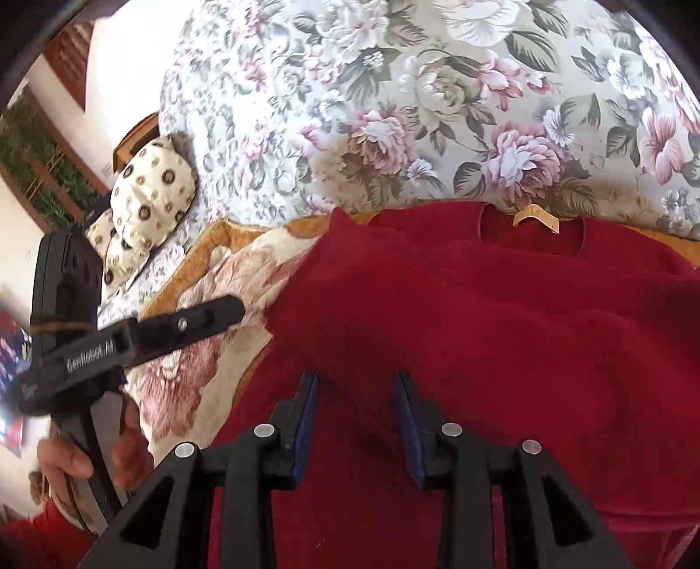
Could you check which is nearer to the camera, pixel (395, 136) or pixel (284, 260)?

Pixel (395, 136).

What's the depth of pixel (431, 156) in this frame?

232 millimeters.

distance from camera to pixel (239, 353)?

276 millimeters.

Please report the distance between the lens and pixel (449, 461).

68 millimeters.

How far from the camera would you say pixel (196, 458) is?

62 millimeters.

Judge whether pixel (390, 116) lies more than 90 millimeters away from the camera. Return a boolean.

True

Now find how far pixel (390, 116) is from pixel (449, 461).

291 millimeters.

